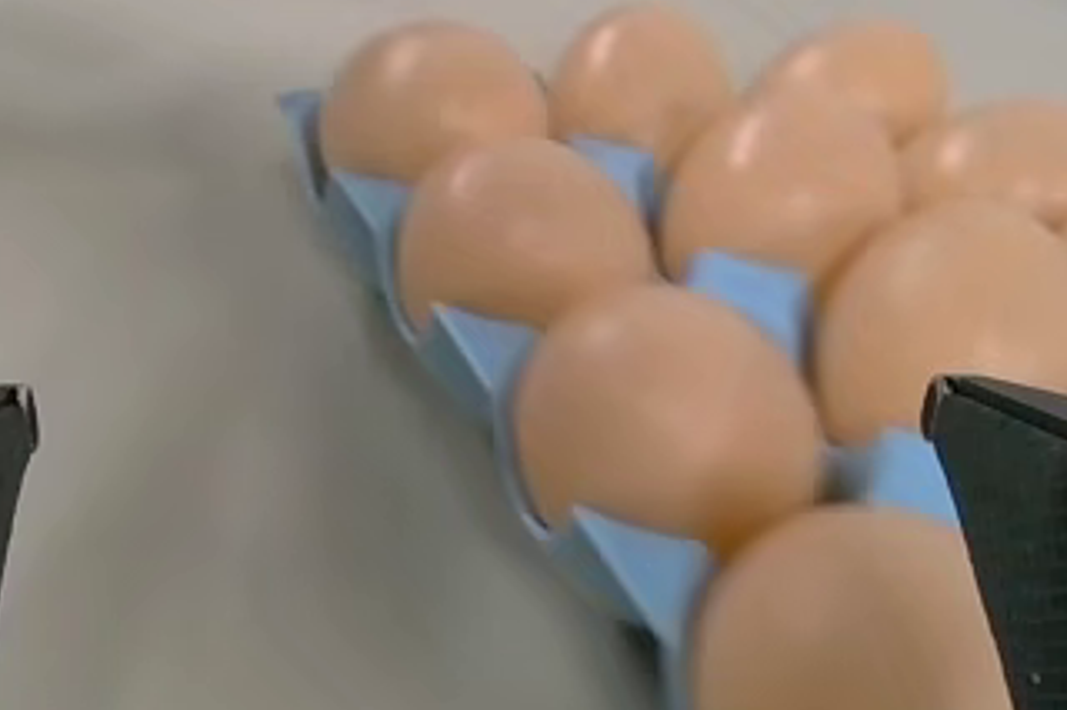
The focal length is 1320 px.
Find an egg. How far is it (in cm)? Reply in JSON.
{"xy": [665, 418], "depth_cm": 17.5}
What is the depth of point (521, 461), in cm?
18.3
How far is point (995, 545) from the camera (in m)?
0.094
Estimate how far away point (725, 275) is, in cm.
21.6
